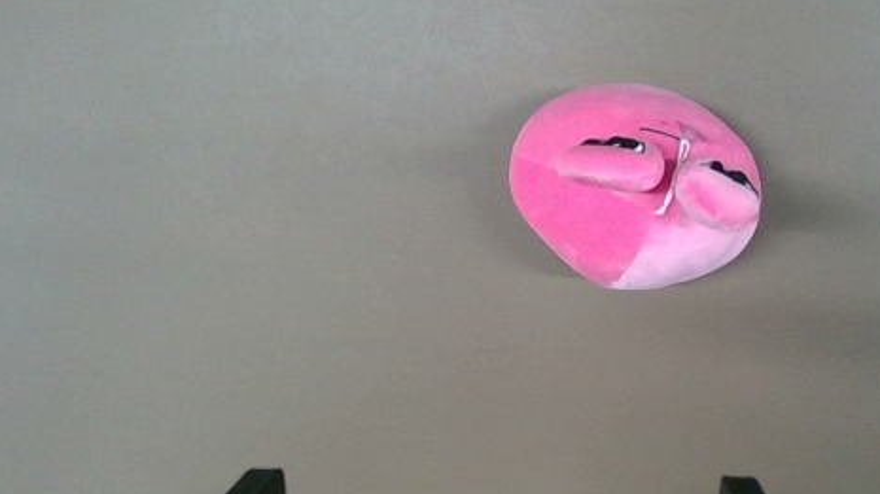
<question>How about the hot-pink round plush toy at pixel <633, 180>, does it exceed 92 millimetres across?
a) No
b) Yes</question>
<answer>b</answer>
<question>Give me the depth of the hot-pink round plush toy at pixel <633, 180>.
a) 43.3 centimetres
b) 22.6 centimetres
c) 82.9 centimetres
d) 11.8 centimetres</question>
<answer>a</answer>
